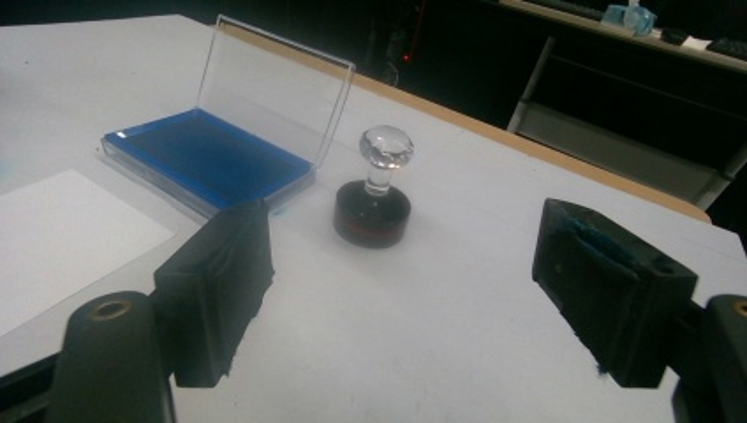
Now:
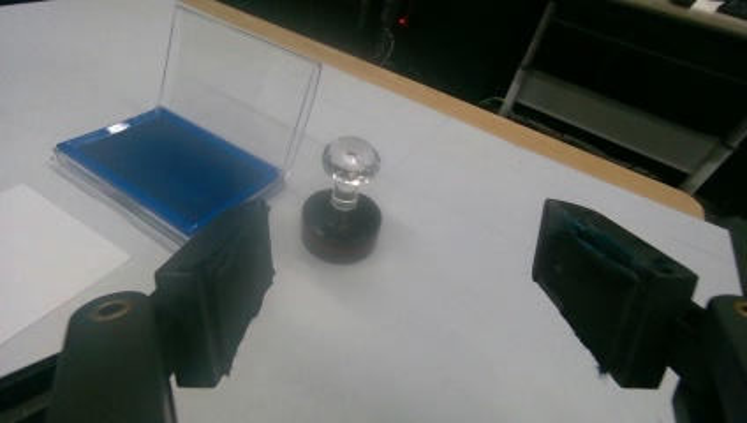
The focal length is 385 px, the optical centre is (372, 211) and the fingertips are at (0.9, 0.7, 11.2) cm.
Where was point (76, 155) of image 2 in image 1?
[122, 144]
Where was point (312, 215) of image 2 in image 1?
[346, 201]
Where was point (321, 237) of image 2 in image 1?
[355, 220]
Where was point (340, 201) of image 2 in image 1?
[374, 188]
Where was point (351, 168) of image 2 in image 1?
[389, 150]
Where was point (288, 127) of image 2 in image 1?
[317, 132]
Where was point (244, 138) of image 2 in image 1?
[277, 136]
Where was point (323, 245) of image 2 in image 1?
[357, 228]
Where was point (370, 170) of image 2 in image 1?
[406, 154]
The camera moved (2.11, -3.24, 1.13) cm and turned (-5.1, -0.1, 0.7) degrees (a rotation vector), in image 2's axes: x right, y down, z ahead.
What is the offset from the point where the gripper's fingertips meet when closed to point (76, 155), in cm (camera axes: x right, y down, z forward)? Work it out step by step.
In image 1: (122, 144)
Lens distortion: small
Corrected for the turn = (122, 144) rotated by (5.1, 0.1, -0.7) degrees = (117, 111)
Disparity in y = 111 - 155 = -44 px
Pixels from centre = 111 - 211 = -100 px
Depth = (focal length · move down - pixels from centre · move ahead) / disparity = (385 · (-3.24) - (-100) · 1.13) / (-44) = (-1247.4 - (-113)) / (-44) = -1134.4 / (-44) = 25.8 cm
Right of the camera ≈ -20.1 cm
Down from the camera ≈ -3.8 cm
Offset = (right, down, depth) - fingertips = (-20.1, -3.8, 25.8) - (0.9, 0.7, 11.2) = (-21.0, -4.5, 14.6) cm
Would the fingertips close on that exact spot? no
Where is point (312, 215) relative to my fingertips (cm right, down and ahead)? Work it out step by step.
In image 1: (346, 201)
Lens distortion: small
Corrected for the turn = (346, 201) rotated by (5.1, 0.1, -0.7) degrees = (346, 167)
Disparity in y = 167 - 215 = -48 px
Pixels from centre = 167 - 211 = -44 px
Depth = (focal length · move down - pixels from centre · move ahead) / disparity = (385 · (-3.24) - (-44) · 1.13) / (-48) = (-1247.4 - (-49.72)) / (-48) = -1197.68 / (-48) = 25.0 cm
Right of the camera = (x - centre x) · depth / focal length = (312 - 372) · 25.0 / 385 = -3.9 cm
Down from the camera = (y - centre y) · depth / focal length = (215 - 211) · 25.0 / 385 = 0.3 cm
Offset = (right, down, depth) - fingertips = (-3.9, 0.3, 25.0) - (0.9, 0.7, 11.2) = (-4.8, -0.4, 13.8) cm
Would the fingertips close on that exact spot? no
